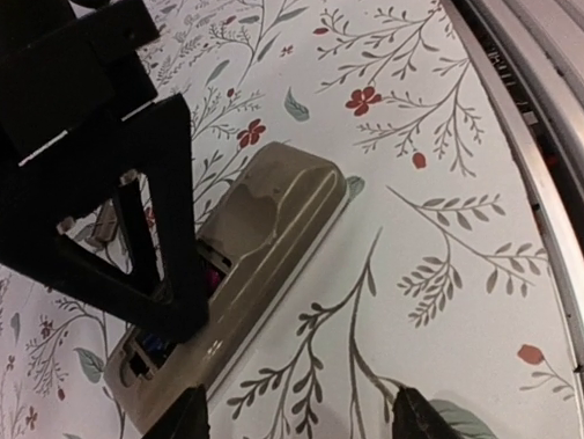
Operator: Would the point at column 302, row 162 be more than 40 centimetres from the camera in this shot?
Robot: No
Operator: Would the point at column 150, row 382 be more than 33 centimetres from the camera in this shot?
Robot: No
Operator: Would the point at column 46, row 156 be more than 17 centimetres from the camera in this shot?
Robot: No
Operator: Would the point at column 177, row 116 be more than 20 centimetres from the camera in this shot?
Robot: No
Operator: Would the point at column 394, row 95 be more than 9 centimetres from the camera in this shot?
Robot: Yes
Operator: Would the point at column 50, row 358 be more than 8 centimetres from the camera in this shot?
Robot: Yes
